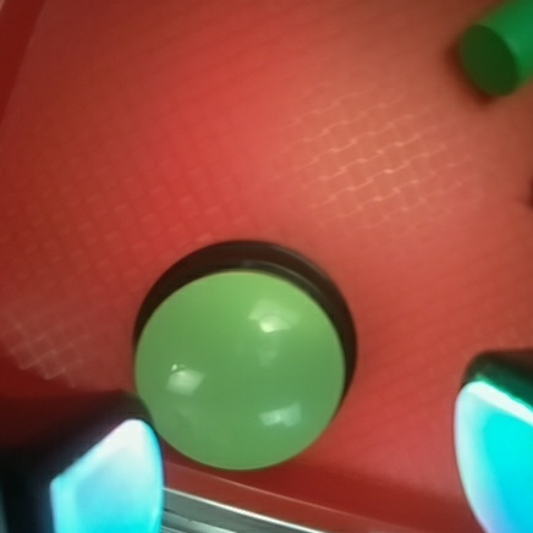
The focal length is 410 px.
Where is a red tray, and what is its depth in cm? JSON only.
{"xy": [139, 119], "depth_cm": 15.0}
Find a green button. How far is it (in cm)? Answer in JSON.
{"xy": [240, 356], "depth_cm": 12.8}
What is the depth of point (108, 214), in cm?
15.3
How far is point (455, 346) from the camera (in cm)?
17.0
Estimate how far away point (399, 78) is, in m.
0.156
